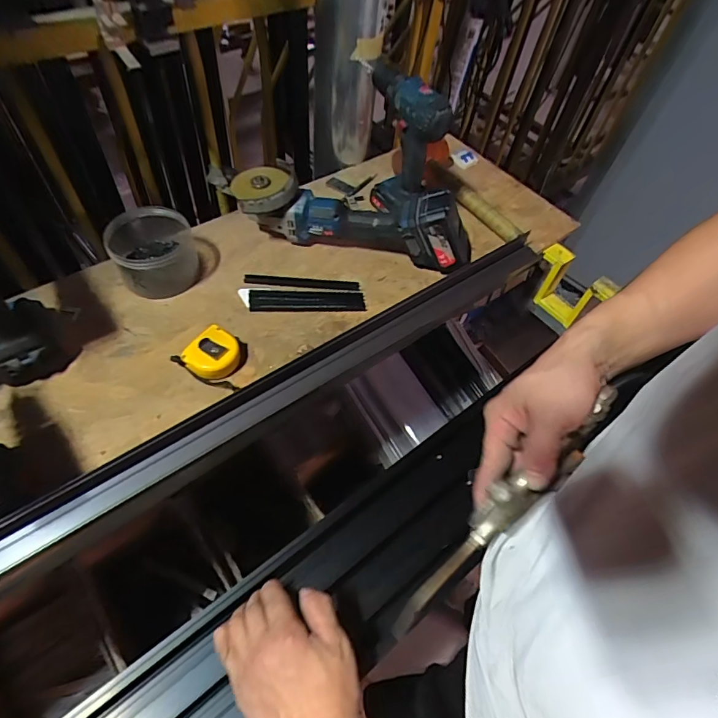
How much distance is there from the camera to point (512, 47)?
4.339ft

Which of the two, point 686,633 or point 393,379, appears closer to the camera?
point 686,633

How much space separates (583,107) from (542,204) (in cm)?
146.5

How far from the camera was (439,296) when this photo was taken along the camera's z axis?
708mm

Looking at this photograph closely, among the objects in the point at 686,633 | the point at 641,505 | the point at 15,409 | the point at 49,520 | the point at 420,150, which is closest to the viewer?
the point at 686,633

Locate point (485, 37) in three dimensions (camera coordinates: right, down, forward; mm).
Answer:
(307, -781, 1100)

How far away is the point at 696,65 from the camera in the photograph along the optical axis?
1.23 metres

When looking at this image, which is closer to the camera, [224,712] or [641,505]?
[641,505]

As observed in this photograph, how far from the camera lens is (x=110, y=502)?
1.638 ft

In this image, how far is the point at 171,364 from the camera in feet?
1.99

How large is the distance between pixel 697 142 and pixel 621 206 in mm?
257

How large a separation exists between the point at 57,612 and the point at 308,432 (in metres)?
0.62

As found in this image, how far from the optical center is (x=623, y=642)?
212mm

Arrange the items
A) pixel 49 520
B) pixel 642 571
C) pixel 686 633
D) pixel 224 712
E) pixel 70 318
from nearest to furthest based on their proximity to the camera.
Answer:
pixel 686 633, pixel 642 571, pixel 224 712, pixel 49 520, pixel 70 318

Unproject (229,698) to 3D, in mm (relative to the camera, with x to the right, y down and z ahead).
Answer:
(-114, 298, 398)

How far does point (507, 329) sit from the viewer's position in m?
1.84

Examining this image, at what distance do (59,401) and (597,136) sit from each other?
2.50 metres

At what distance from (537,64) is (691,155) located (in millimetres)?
571

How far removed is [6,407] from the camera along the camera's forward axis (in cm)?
55.4

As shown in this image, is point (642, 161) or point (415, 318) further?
point (642, 161)

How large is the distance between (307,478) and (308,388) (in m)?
0.55

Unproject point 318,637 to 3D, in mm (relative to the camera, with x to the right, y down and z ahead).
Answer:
(-34, 230, 375)

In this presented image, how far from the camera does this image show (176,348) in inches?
24.38
